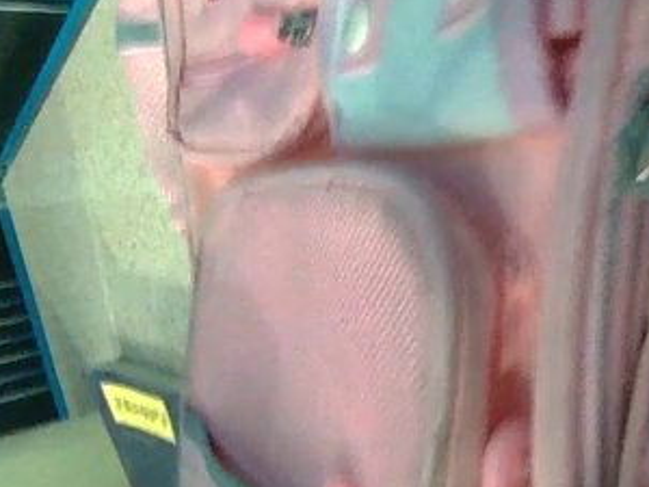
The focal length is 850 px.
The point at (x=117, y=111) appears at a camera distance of 57.9 centimeters.
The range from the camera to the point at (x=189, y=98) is 34.8 centimeters.
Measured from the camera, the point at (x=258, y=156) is 29.1 centimeters away.
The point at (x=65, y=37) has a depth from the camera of 67.1 centimeters.
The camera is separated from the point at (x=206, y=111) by 33.0 centimeters.
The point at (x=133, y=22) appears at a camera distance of 39.3 centimeters.
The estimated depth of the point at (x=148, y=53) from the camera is 38.3 centimeters.
